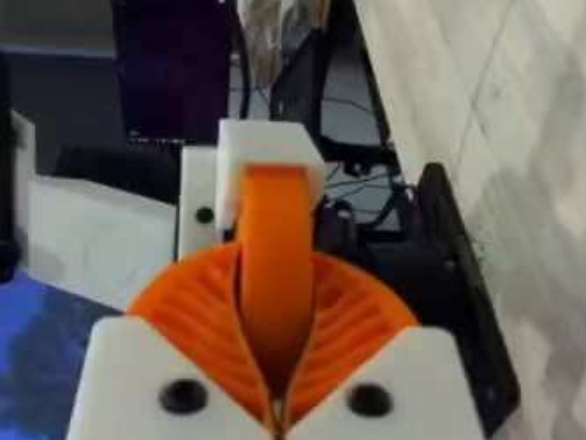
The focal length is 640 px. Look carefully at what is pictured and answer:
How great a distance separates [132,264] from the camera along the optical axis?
0.996ft

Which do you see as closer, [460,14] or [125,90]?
[460,14]

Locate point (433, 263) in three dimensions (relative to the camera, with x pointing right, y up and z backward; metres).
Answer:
(0.093, -0.029, -0.436)

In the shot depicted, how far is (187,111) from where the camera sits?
1.991 meters

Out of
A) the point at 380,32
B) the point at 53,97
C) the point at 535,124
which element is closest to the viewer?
the point at 535,124

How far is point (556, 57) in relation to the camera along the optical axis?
0.351m

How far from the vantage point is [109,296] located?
313 millimetres

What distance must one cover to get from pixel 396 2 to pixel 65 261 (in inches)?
16.88

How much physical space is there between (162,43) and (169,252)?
64.17 inches

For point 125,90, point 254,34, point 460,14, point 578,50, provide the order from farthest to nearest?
point 125,90
point 254,34
point 460,14
point 578,50

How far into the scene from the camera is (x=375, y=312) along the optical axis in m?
0.166

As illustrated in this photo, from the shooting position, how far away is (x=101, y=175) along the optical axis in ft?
1.128

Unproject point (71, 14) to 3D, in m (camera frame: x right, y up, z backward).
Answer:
(-1.080, 0.998, -3.083)

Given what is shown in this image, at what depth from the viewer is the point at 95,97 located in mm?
3125

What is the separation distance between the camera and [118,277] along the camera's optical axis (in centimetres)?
30.8

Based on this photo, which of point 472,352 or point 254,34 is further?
point 254,34

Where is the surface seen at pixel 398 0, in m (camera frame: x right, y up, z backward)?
(0.098, 0.206, -0.610)

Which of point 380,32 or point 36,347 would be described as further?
point 36,347

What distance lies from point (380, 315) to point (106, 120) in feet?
10.090

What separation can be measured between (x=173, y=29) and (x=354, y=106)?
36.51 inches

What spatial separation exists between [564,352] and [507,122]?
0.144 metres

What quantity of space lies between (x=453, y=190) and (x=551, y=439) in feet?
0.626

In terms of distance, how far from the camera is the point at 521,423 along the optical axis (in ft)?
1.227
